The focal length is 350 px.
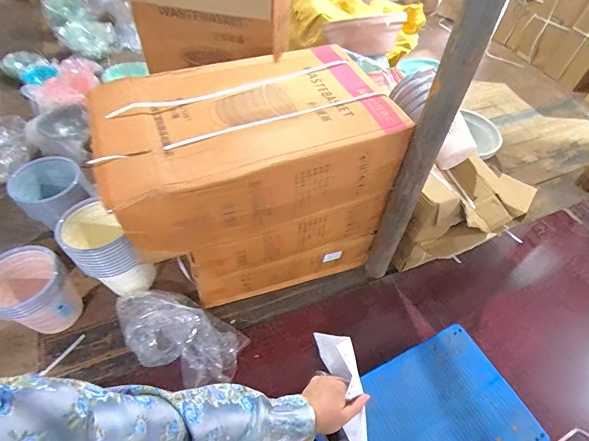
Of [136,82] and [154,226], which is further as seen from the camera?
[136,82]

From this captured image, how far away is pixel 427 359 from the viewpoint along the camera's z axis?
1301mm

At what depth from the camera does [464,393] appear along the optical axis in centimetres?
123.8

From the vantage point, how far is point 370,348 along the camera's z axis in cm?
160.9

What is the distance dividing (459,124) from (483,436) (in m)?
1.302

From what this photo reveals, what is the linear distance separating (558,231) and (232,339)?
6.425 ft

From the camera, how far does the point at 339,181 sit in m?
1.133

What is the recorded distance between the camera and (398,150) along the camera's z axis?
1.149m

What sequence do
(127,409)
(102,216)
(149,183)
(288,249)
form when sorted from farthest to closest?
(102,216)
(288,249)
(149,183)
(127,409)

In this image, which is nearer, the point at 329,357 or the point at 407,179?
the point at 329,357

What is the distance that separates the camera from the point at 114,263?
55.57 inches

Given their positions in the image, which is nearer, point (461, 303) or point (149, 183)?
point (149, 183)

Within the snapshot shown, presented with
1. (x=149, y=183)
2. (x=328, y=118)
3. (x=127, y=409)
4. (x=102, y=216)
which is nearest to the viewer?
(x=127, y=409)

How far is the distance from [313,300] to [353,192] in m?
0.607

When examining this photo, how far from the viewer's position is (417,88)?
1609mm

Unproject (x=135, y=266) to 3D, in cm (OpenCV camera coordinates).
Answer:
(-64.1, 18.7, 145.0)

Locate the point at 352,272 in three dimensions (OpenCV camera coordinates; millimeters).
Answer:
(283, 253, 1681)

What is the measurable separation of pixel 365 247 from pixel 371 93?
691 mm

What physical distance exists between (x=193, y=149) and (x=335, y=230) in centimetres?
63.1

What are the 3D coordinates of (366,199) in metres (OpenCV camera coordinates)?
(0.270, -0.078, 1.301)

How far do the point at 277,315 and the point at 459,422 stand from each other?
81.0 cm

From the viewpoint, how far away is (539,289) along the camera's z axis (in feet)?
5.824

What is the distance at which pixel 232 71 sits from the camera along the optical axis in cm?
129.7
